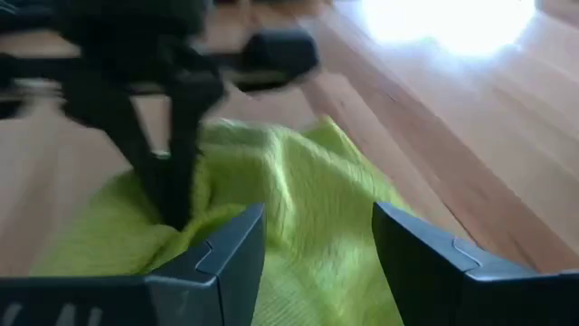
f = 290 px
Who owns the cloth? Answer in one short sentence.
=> The photo can't show who owns it.
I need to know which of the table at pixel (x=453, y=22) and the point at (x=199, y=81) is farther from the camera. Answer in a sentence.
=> Ranking the table at pixel (x=453, y=22) and the point at (x=199, y=81) by depth, the farther comes out as the table at pixel (x=453, y=22).
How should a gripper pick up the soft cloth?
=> Pinch a raised fold gently
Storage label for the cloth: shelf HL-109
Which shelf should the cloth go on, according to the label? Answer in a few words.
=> Shelf HL-109
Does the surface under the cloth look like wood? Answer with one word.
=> Yes
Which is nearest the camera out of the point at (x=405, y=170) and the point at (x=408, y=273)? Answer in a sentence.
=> For the point at (x=405, y=170) versus the point at (x=408, y=273), closer to the camera is the point at (x=408, y=273).
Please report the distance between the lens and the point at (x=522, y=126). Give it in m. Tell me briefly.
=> The scene depth at the point at (x=522, y=126) is 0.211 metres.
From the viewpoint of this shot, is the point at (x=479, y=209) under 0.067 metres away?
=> nope
